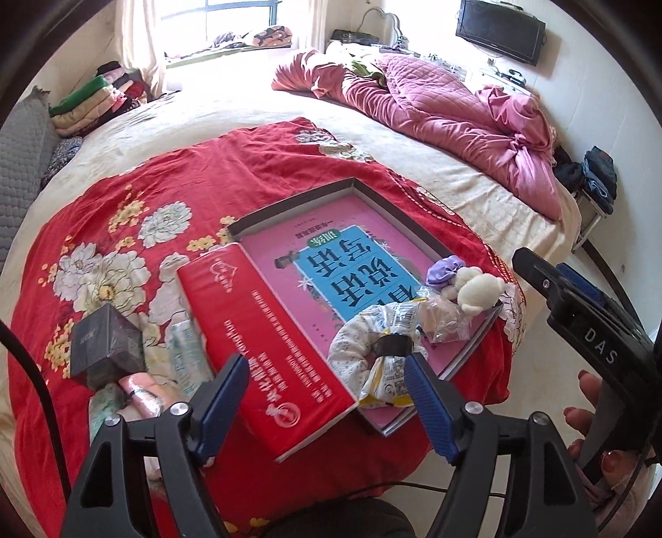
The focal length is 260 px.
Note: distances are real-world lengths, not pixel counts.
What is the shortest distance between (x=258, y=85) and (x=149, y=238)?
115.2 cm

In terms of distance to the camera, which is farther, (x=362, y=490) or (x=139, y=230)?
(x=139, y=230)

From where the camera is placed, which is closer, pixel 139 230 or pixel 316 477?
pixel 316 477

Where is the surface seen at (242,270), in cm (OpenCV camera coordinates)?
(-7.3, -1.6, 20.5)

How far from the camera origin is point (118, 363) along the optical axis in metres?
0.180

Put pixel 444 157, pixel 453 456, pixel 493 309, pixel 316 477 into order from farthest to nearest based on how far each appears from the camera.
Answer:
1. pixel 444 157
2. pixel 493 309
3. pixel 316 477
4. pixel 453 456

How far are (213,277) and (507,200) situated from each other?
2.075 feet

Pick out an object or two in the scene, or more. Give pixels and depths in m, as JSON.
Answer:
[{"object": "tray", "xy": [291, 202], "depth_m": 0.347}, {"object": "plush toy", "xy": [476, 289], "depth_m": 0.241}]

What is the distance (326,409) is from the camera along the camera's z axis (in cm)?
15.2

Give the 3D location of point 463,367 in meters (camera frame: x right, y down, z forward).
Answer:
(0.154, 0.089, 0.252)

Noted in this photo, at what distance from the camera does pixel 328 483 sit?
0.627 feet

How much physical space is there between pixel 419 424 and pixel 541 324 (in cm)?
109.6

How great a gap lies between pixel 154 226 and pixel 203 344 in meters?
0.308

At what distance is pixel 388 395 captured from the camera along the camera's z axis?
0.203 meters

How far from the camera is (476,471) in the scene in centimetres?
4.6

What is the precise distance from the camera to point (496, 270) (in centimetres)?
33.1

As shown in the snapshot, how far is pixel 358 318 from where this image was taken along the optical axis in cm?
25.7

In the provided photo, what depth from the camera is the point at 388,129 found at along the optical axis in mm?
643
